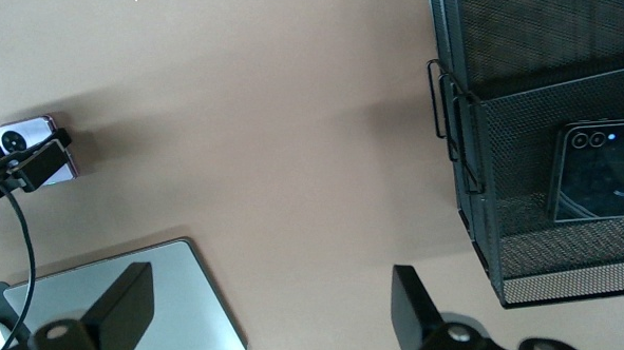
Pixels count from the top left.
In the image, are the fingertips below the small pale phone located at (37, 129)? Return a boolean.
True

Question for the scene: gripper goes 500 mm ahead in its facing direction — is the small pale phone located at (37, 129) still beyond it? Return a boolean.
False

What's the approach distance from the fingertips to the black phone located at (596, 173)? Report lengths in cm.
About 15.6 cm

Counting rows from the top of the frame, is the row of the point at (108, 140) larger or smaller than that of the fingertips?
Smaller

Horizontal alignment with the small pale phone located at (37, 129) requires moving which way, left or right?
Left

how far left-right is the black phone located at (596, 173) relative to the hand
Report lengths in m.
Right by 0.244 m

